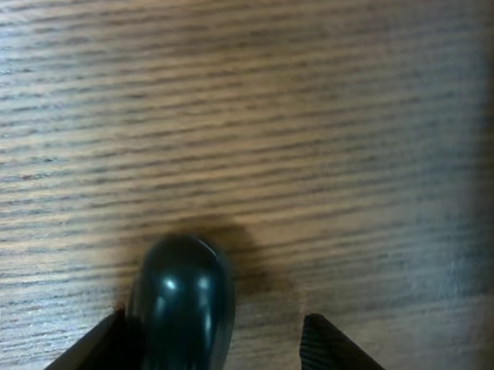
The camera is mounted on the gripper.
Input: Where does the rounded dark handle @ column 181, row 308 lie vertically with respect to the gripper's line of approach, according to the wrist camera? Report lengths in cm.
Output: 1.7 cm up.
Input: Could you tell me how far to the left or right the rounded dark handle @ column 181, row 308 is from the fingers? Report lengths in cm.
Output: 0.7 cm to the left.
